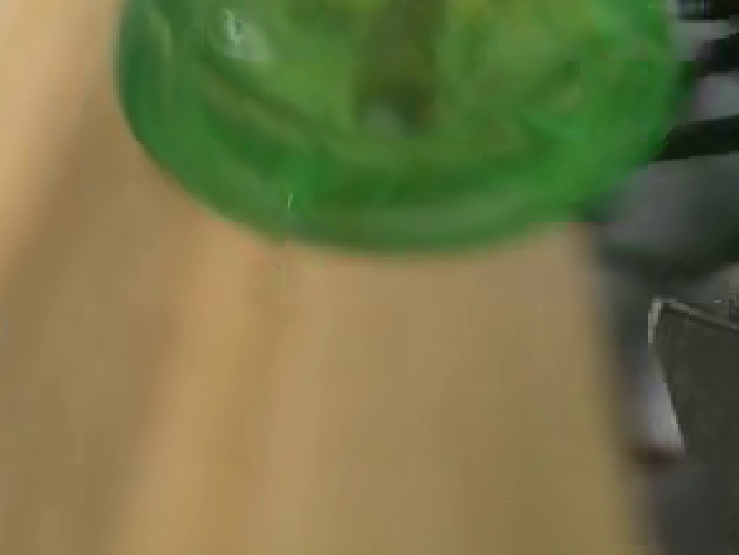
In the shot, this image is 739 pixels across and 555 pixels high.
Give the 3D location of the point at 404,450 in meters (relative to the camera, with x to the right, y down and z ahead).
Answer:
(0.010, 0.050, 0.298)

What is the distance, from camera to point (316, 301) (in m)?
0.343

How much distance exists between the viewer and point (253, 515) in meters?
0.279

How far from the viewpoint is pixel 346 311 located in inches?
13.39

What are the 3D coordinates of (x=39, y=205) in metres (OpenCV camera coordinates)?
(-0.130, -0.029, 0.381)

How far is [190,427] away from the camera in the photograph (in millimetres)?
301

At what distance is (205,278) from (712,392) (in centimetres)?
26.9

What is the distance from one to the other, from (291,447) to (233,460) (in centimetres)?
1.8

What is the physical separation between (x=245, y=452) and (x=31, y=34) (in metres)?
0.293

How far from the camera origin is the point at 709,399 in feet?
0.323

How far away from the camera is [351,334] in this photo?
332 millimetres

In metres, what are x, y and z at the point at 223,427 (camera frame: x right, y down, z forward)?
(-0.045, 0.045, 0.301)

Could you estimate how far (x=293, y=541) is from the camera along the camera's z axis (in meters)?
0.273

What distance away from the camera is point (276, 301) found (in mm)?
342

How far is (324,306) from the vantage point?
1.118ft
